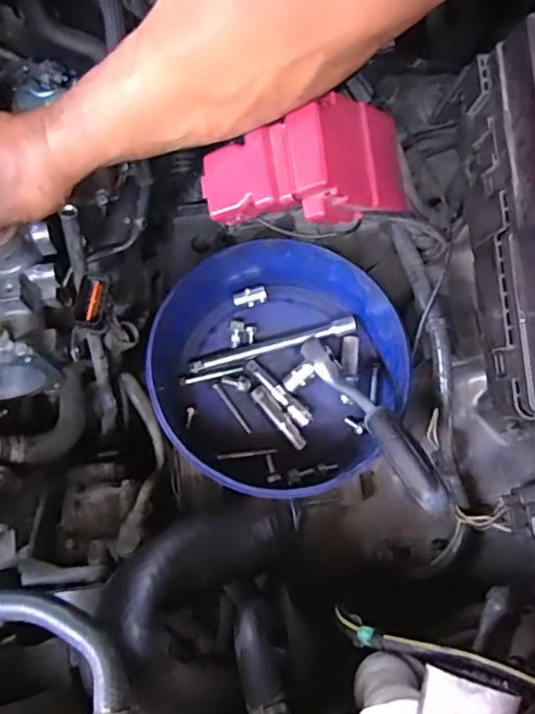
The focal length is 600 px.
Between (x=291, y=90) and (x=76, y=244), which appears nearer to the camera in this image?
(x=291, y=90)

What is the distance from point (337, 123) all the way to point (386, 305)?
0.154m

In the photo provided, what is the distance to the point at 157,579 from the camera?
402 millimetres

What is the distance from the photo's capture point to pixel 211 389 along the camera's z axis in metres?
0.519

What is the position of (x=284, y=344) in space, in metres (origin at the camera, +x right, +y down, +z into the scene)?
(0.015, -0.011, 0.525)

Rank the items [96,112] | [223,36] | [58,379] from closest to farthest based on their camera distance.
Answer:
[223,36]
[96,112]
[58,379]

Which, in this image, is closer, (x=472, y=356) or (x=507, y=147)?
(x=507, y=147)

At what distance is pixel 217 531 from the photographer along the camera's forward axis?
0.443 m

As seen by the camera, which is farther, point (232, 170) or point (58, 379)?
point (58, 379)

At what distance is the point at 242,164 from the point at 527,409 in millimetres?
239

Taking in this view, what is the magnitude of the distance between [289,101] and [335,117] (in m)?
0.037

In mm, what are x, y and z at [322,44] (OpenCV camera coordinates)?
(30, -168, 320)

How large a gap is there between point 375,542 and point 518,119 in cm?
35.1

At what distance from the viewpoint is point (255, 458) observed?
504 mm

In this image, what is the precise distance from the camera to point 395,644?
384mm

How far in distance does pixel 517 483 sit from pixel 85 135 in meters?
0.416

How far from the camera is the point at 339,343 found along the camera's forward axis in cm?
52.4

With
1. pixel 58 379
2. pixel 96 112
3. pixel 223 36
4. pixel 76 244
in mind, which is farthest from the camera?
pixel 58 379

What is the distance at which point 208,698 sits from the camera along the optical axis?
0.407m

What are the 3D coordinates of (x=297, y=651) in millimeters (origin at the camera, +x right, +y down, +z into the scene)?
(26, 259, 535)

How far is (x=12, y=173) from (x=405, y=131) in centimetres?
33.4

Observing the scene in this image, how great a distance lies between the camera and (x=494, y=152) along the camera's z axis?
363mm

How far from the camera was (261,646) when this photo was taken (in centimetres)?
41.3
